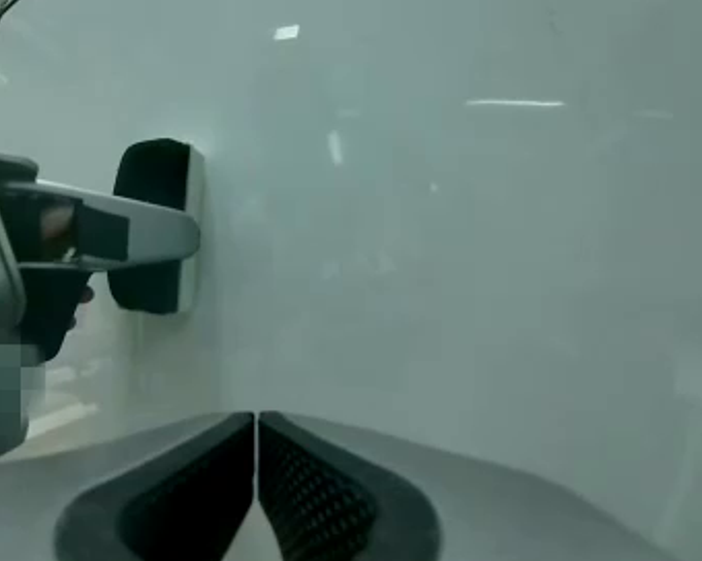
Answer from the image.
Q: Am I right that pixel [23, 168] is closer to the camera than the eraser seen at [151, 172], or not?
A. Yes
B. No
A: A. Yes
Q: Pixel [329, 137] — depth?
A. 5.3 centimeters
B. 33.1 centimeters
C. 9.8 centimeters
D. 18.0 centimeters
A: D. 18.0 centimeters
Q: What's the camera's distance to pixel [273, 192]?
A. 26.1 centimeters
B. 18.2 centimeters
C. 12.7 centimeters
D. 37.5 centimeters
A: B. 18.2 centimeters
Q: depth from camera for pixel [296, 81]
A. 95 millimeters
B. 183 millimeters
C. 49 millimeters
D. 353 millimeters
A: B. 183 millimeters
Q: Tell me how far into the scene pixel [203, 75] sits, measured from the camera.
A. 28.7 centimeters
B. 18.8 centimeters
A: B. 18.8 centimeters
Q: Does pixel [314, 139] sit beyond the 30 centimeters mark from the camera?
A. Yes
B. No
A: B. No
